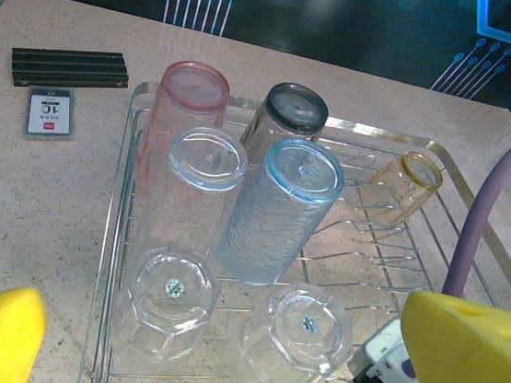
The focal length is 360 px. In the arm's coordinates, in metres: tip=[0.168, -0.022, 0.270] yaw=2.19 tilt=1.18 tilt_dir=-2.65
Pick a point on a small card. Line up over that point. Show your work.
Small card: at (50, 110)
Going straight down, the gripper lands: below the picture
Offset right in the picture: about -0.150 m
Offset up in the picture: about 0.315 m
Picture right, in the arm's axes = (cos(yaw), sin(yaw)) = (cos(2.19), sin(2.19)) = (-0.580, 0.814)
Picture up, in the arm's axes = (-sin(yaw), cos(yaw)) = (-0.814, -0.580)
Move = offset right * picture right + offset up * picture up = -0.150 * (-0.580, 0.814) + 0.315 * (-0.814, -0.580) = (-0.169, -0.305) m
Target = tip + move = (0.168, -0.022) + (-0.169, -0.305) = (-0.001, -0.327) m
Length of the move = sqrt((-0.169)^2 + (-0.305)^2) = 0.349 m
Lined up before the move (within 0.02 m)? 0.349 >= 0.02, so no
